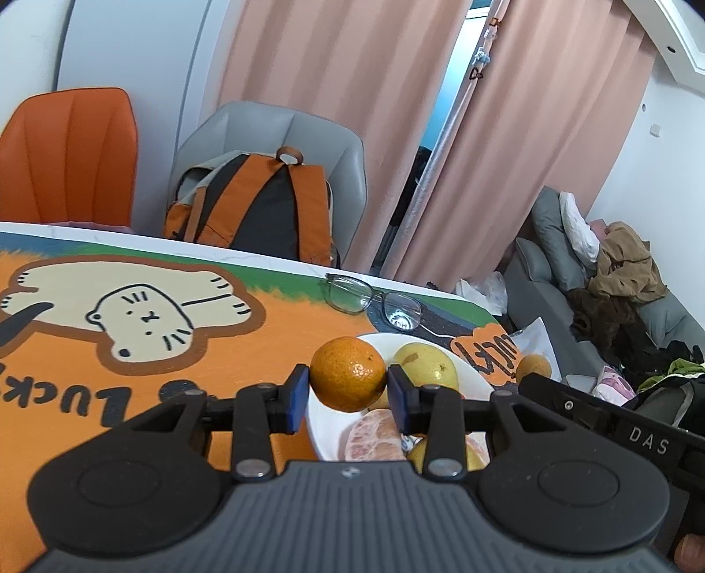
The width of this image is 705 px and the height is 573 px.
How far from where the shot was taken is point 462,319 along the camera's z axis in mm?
484

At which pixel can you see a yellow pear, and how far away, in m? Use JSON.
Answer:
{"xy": [424, 364], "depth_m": 0.280}

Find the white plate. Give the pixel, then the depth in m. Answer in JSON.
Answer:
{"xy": [471, 373], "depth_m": 0.328}

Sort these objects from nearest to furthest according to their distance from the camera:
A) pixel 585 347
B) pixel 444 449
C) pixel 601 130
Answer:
pixel 444 449 → pixel 585 347 → pixel 601 130

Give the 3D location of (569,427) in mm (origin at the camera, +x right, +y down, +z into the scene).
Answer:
(57, 35, 66)

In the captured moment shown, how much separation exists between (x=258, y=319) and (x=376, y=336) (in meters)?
0.129

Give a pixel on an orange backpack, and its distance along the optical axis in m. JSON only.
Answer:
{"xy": [260, 211], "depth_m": 0.625}

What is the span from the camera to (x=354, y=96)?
1.239 meters

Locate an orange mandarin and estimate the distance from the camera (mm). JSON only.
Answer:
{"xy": [347, 372], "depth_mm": 137}

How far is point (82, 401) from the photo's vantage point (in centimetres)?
19.3

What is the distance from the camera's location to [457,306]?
51.1 cm

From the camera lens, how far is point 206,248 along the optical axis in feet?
1.367

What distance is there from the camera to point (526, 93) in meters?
1.274

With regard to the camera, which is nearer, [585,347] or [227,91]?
[227,91]

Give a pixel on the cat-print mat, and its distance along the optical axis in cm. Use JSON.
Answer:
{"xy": [132, 308], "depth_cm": 29.1}

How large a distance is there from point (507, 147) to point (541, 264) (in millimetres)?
738

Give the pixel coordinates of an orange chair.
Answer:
(65, 155)

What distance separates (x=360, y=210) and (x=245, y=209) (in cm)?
25.5

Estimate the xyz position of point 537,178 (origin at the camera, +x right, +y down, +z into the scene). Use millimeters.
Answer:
(1144, -701, 1667)

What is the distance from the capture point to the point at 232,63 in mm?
1035

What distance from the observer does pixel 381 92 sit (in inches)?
48.59

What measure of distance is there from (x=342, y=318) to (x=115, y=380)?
0.263 m

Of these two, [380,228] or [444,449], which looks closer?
[444,449]
